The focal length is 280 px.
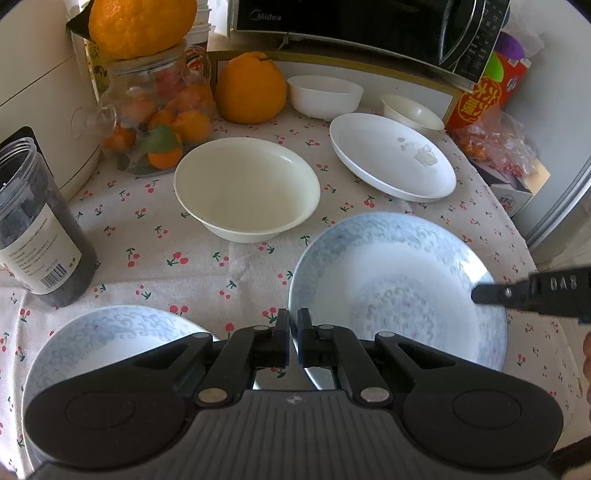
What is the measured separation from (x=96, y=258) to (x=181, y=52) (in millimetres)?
205

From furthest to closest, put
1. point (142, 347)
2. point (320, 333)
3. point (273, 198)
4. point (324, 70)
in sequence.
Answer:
point (324, 70)
point (273, 198)
point (142, 347)
point (320, 333)

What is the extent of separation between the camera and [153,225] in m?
0.223

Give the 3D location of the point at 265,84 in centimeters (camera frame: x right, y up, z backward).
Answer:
(-3.3, 20.1, -28.7)

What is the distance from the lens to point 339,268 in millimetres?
207

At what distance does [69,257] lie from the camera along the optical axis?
0.153m

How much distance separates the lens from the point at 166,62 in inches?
7.44

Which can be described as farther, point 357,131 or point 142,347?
point 357,131

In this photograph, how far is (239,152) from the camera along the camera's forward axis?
0.241 m

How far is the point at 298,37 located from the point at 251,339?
410 millimetres

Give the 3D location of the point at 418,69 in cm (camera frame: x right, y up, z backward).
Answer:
(25.6, 37.0, -43.0)

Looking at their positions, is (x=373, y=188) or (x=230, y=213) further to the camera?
(x=373, y=188)

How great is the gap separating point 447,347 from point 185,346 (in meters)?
0.191

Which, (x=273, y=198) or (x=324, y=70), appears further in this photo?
(x=324, y=70)

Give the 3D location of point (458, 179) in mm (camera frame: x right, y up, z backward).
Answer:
(254, 109, -356)

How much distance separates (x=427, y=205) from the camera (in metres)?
0.303

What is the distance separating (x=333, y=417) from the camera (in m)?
0.052

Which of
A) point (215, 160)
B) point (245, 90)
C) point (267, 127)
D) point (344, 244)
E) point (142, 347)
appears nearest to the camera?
point (142, 347)

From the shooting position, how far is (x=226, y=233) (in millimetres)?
187

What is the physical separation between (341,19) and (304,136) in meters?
0.189

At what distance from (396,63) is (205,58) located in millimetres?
362

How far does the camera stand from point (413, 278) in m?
0.214

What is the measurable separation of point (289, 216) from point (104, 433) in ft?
0.694
